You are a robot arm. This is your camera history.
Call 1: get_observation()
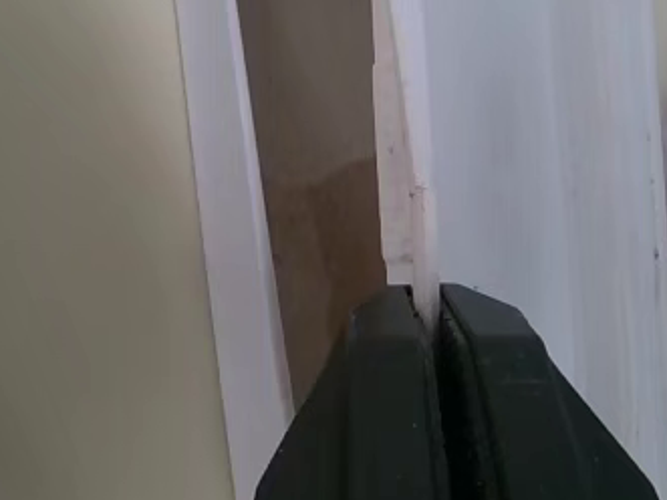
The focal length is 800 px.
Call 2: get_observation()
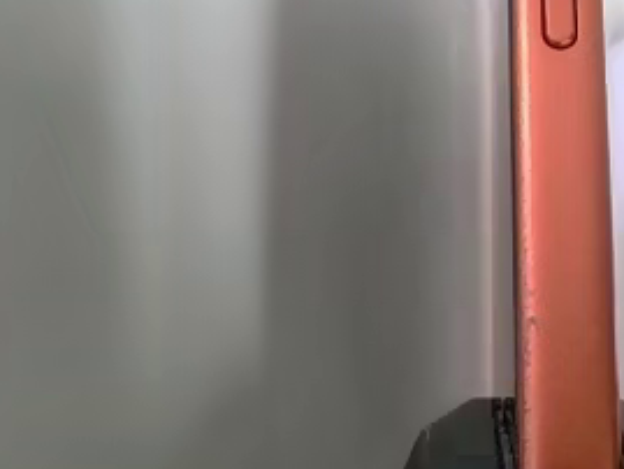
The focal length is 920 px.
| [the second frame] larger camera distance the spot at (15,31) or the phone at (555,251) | The spot at (15,31) |
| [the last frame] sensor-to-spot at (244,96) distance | 117 millimeters |
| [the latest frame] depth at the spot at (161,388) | 96 millimeters |
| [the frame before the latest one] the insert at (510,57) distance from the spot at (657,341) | 67 millimeters |
